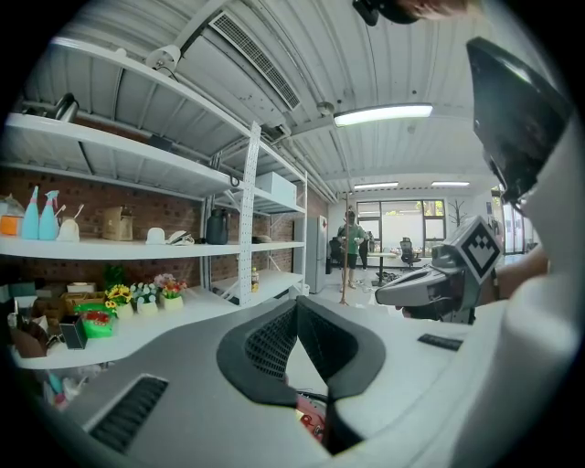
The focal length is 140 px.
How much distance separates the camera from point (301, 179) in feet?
5.513

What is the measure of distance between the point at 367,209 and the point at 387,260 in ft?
7.026

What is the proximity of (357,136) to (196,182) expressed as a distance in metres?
2.620

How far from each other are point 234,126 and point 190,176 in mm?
455

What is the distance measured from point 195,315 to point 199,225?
849 mm

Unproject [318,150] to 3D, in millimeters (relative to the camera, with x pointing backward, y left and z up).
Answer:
(-2589, -486, 1731)

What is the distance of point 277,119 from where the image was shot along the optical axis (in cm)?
142.3

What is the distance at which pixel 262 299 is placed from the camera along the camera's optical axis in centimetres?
105.6

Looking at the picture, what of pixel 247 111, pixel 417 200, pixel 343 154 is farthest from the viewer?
pixel 417 200

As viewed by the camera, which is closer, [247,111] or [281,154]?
[247,111]

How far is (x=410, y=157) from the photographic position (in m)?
2.366

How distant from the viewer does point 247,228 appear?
91.0cm

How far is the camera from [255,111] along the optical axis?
1.283m

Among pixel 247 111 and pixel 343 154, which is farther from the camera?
pixel 343 154

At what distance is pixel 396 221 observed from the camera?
4.692m

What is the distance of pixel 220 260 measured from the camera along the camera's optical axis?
141.0 cm

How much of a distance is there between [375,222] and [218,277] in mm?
5491

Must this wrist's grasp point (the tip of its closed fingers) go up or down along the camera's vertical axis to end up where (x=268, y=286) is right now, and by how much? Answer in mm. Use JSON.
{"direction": "down", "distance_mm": 467}

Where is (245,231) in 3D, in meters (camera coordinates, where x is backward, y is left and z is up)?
(-0.893, 0.331, 0.014)

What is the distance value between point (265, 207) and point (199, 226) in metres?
0.751

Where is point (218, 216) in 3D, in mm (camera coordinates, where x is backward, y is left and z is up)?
(-765, 462, 106)

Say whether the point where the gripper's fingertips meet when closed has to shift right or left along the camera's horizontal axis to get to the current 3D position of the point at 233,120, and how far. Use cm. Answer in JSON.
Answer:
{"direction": "left", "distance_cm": 41.8}

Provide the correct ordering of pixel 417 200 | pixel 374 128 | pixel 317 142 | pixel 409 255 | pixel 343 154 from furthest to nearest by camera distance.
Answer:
pixel 417 200, pixel 409 255, pixel 343 154, pixel 317 142, pixel 374 128

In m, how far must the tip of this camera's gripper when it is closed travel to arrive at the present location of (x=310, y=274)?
2.543

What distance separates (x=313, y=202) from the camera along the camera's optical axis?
4.037 m

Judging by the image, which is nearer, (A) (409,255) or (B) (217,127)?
(B) (217,127)

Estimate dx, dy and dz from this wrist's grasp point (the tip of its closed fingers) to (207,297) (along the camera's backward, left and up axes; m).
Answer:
(-0.801, 0.689, -0.441)
